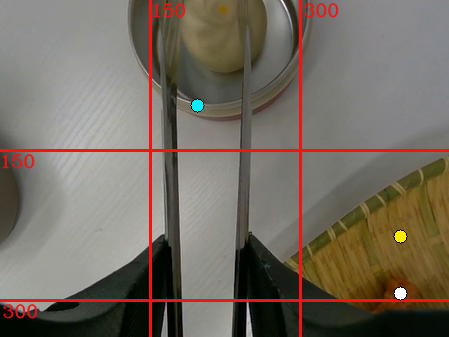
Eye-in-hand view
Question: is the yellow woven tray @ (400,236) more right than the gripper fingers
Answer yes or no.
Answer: Yes.

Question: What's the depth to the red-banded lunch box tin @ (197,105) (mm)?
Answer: Roughly 202 millimetres.

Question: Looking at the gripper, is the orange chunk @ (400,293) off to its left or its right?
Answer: Right.

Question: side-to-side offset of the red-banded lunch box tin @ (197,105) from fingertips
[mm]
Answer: 6 millimetres left.

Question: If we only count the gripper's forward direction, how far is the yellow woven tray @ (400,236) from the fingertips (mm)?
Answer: Roughly 46 millimetres.

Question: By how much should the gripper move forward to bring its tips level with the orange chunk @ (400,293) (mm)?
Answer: Roughly 10 millimetres.

